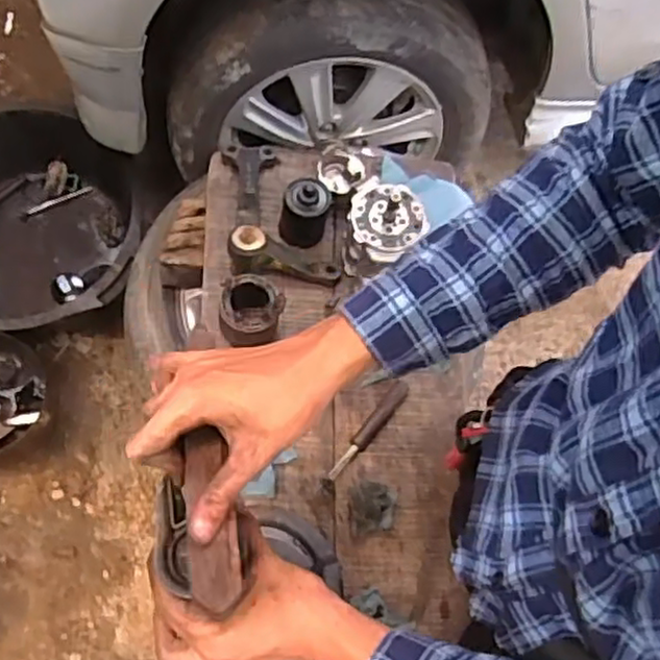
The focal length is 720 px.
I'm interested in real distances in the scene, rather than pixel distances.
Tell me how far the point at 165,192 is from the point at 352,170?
0.619m

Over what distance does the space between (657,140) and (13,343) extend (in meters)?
1.201

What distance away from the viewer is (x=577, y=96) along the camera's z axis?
127.1 cm

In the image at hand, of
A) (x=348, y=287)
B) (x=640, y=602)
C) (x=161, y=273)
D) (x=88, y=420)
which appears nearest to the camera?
(x=640, y=602)

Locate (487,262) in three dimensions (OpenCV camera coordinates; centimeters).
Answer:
(9.3, -3.9, 44.4)

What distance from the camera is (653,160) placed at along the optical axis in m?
0.401

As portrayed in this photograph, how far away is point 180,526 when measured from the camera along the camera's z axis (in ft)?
1.555

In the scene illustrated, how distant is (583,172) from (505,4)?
975mm

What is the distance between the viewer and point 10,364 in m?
1.344

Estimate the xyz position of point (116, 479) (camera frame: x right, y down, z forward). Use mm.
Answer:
(-412, 289, 1346)

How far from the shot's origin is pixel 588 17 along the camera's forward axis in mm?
1168

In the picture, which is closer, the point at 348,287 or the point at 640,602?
the point at 640,602

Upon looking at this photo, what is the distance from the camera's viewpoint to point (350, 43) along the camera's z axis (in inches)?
44.80

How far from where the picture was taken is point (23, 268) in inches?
57.96

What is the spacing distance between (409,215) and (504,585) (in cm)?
54.4

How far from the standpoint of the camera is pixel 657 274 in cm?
36.9

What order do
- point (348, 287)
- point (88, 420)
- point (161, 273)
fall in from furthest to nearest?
point (88, 420), point (161, 273), point (348, 287)

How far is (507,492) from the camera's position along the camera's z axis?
0.490 metres

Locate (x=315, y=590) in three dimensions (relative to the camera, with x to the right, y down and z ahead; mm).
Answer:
(-10, 166, 446)

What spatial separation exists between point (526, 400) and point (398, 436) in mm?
379

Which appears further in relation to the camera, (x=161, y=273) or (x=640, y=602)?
(x=161, y=273)

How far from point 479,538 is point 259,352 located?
0.210 m
